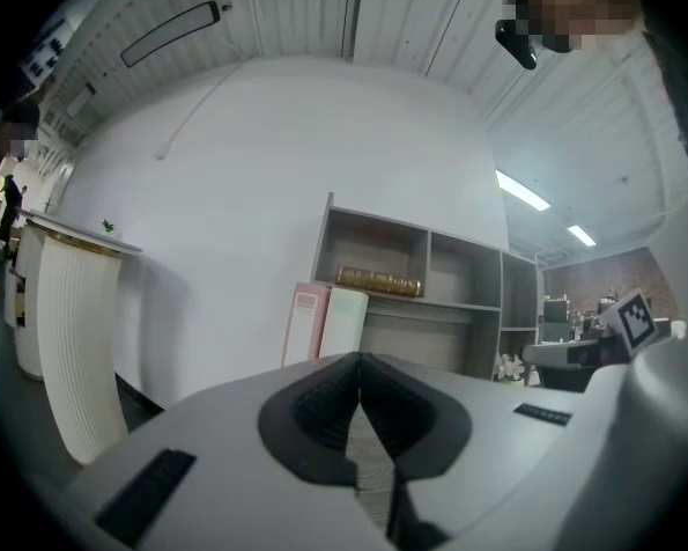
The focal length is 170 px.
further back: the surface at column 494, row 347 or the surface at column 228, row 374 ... the surface at column 228, row 374
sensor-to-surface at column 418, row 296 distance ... 45.7 centimeters
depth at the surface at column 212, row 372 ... 51.4 centimeters
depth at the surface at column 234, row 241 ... 58.4 centimeters
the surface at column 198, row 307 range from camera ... 54.3 centimeters
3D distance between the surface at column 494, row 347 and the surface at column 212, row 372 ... 98.6 centimeters
